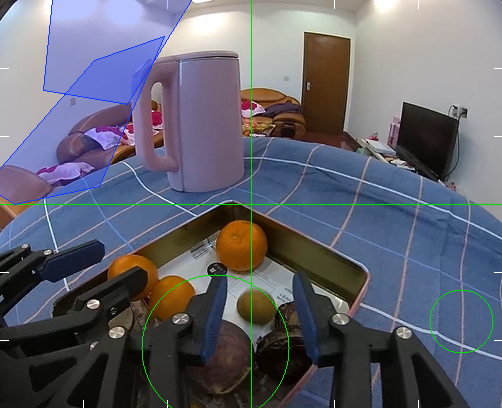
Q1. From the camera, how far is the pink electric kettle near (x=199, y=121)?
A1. 28.3 cm.

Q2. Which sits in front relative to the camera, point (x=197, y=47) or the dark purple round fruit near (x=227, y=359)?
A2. The dark purple round fruit near (x=227, y=359).

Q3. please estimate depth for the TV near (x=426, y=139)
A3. 118.9 cm.

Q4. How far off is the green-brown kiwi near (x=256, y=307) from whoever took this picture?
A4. 14.4 cm.

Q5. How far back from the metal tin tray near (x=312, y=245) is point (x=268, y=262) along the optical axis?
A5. 3.6 cm.

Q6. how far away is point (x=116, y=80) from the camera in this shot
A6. 241.4 cm.

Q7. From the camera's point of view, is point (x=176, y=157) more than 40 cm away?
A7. No.

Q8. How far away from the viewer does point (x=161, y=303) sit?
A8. 13.2 cm.

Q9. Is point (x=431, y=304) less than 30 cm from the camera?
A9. Yes.

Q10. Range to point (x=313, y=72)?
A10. 343.4 cm.

